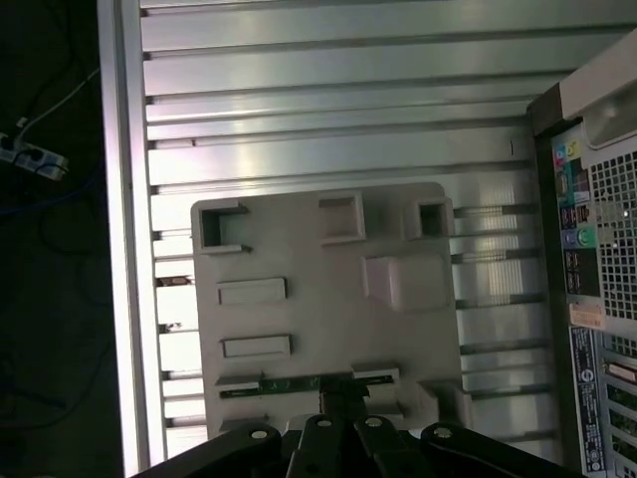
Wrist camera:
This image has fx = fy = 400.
Tell me the distance from the viewpoint to the spot at (483, 86). In mm, please.
~350 millimetres.
Is it more than 400 millimetres from the camera to the grey fixture tray at (328, 300)?
No.
Which of the spot at (582, 22) or the spot at (74, 441) is the shorter distance from the camera?
The spot at (582, 22).
Please report the distance between the lens and the spot at (337, 184). In mm, please.
~345 millimetres.
Tell me the distance between the camera and the spot at (231, 348). In mm, please.
~319 millimetres.
Give me the range from the camera to the spot at (249, 233). In mm, please.
~333 millimetres.
what is distance between the spot at (231, 348) and the grey fixture tray at (328, 300)
In mm, please.
~88 millimetres.
Straight-line distance, the spot at (483, 86) to the spot at (337, 184)? In mm, please.
~158 millimetres.
